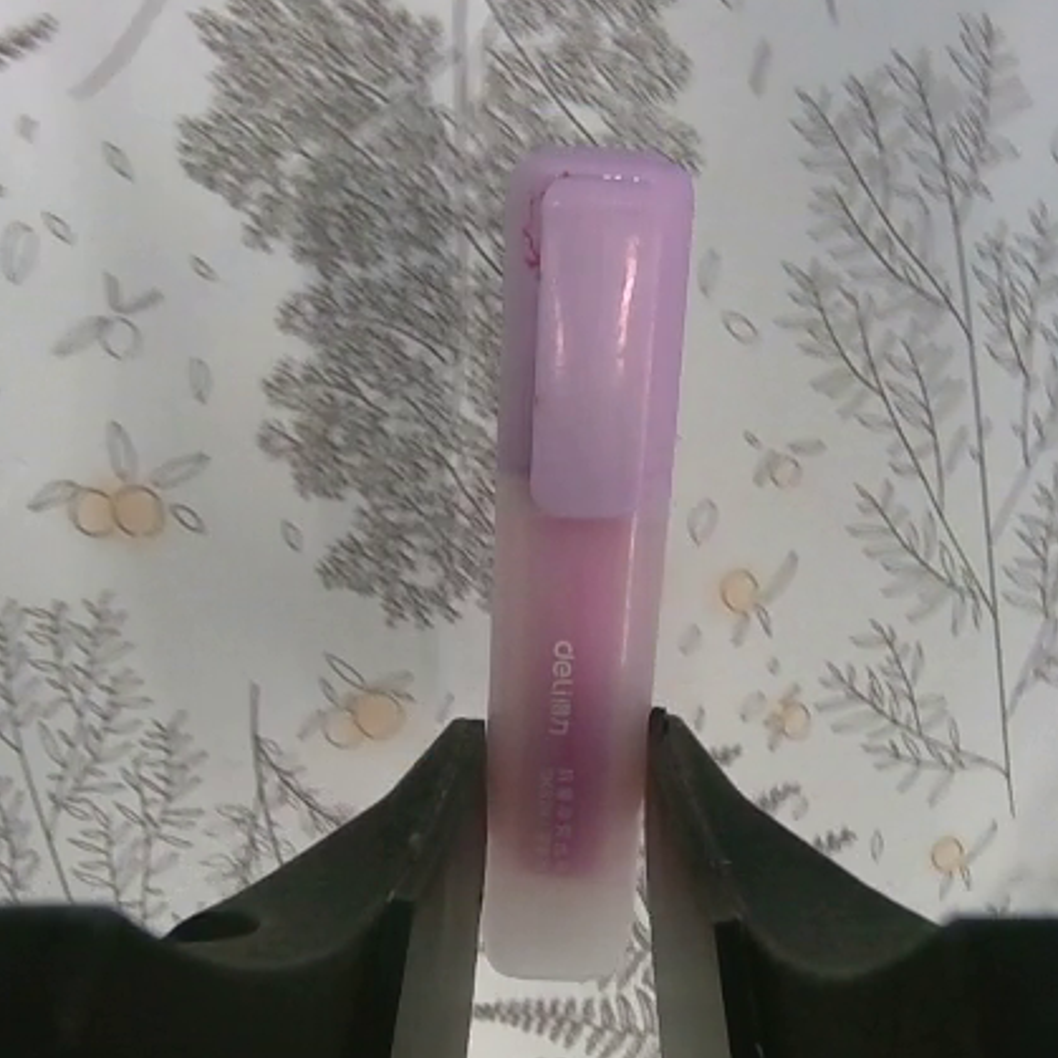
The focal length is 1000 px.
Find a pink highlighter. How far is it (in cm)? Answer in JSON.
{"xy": [602, 220], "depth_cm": 11.2}
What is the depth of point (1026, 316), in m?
0.20
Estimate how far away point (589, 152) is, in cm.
11.4
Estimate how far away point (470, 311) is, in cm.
18.4
